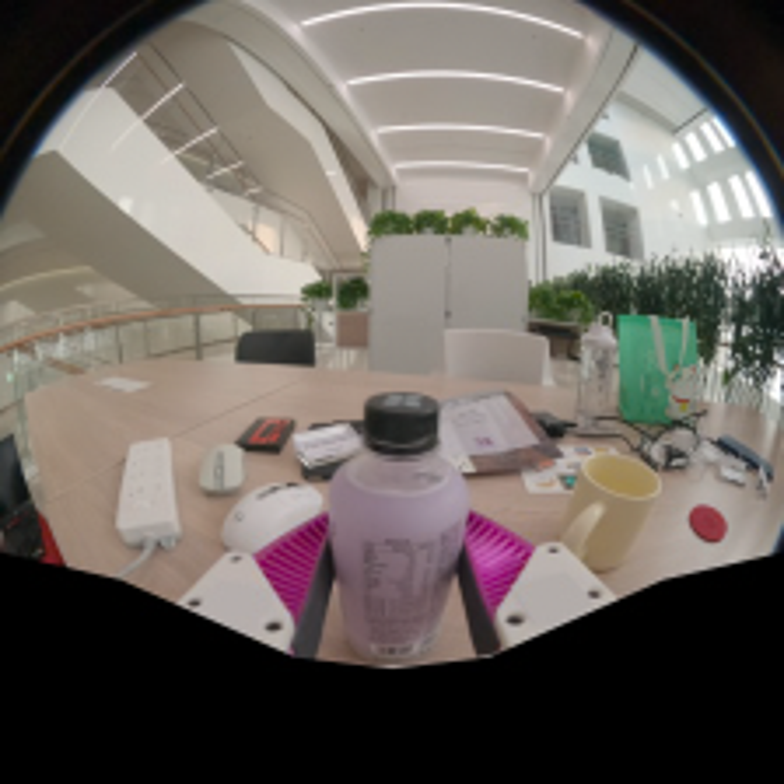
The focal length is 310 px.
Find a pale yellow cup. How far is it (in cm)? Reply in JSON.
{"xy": [614, 495], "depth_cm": 18.3}
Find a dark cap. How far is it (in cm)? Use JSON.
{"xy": [397, 421], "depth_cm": 9.8}
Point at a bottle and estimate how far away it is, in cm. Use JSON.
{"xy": [397, 509], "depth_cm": 9.3}
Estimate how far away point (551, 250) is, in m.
5.69
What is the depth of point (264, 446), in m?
0.42
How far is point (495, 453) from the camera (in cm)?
42.4
